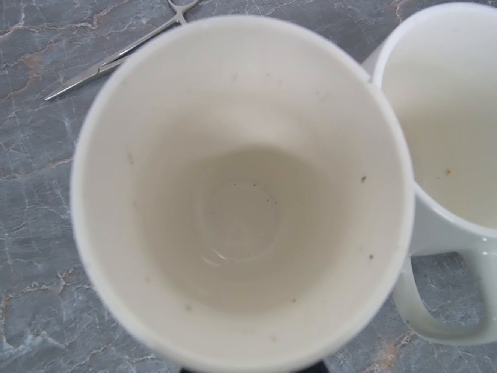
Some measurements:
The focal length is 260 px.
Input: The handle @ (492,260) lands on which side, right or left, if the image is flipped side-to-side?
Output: Left.
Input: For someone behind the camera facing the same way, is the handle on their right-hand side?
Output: Yes.
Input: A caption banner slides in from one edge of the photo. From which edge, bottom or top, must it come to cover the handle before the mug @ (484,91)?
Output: Bottom.
